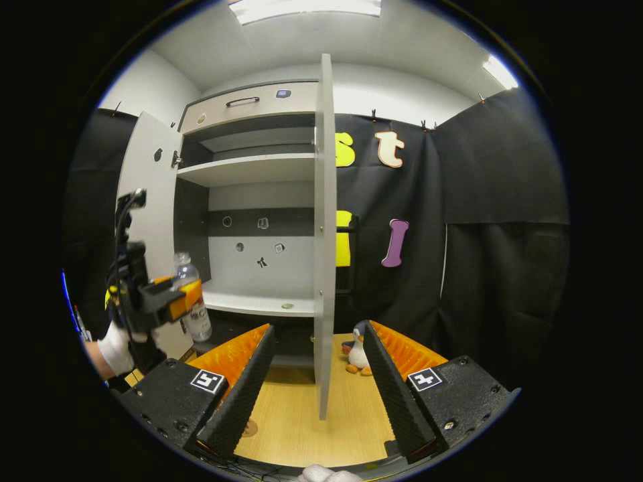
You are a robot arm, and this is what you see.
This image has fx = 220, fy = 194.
Question: Which is closest to the camera between the spot at (445, 264) and the spot at (209, 239)? Tell me briefly.
Answer: The spot at (209, 239), it seems.

Question: How much is the distance from the spot at (366, 166) to the spot at (445, 264), in centimetres? Tell me briefly.
Answer: It's about 84.7 cm.

Question: Estimate depth: the spot at (366, 166). In centimetres, please. Tell me briefly.
Answer: Its depth is about 103.7 cm.

Question: please estimate depth for the spot at (438, 120)
In centimetres, please. Tell me briefly.
Answer: Around 118.3 cm.

Question: Quick one: the spot at (411, 262) or the spot at (288, 117), which is farther out from the camera? Tell me briefly.
Answer: The spot at (411, 262) is deeper.

Question: What depth would a depth sensor at the camera report for the spot at (408, 103), in centimetres? Tell me briefly.
Answer: I'd say 115.5 cm.

Question: how far between the spot at (411, 262) and the spot at (209, 239)
In centimetres, please. Tell me briefly.
Answer: Just about 106.1 cm.

